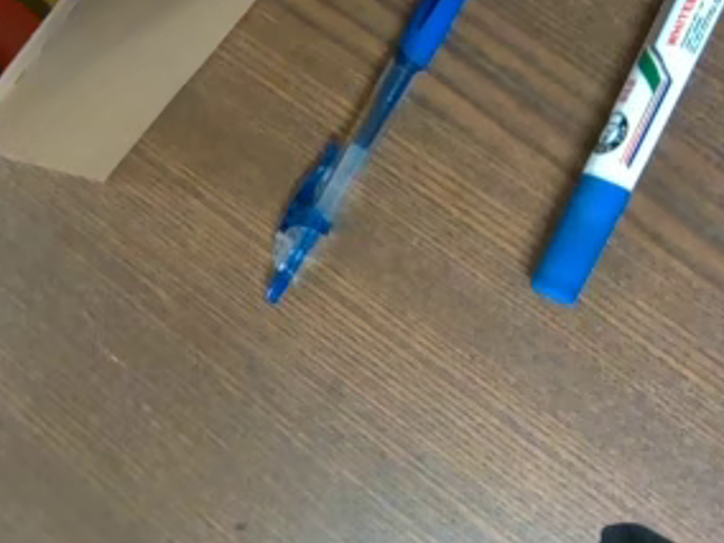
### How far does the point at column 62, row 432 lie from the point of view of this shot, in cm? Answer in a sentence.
Its depth is about 28.3 centimetres.

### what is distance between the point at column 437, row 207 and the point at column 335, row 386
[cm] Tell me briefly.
Straight line: 6.7 centimetres.

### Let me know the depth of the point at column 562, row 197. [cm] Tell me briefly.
Approximately 27.6 centimetres.

